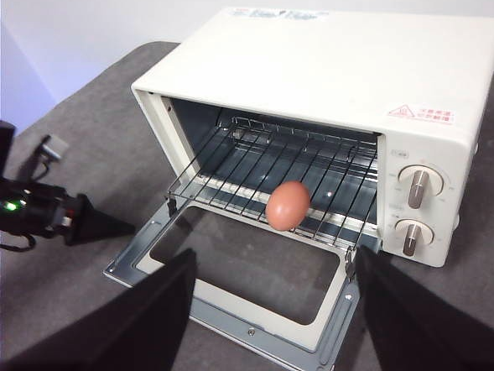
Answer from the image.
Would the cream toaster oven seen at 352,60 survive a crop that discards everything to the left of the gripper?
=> Yes.
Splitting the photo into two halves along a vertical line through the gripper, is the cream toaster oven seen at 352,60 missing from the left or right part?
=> Left.
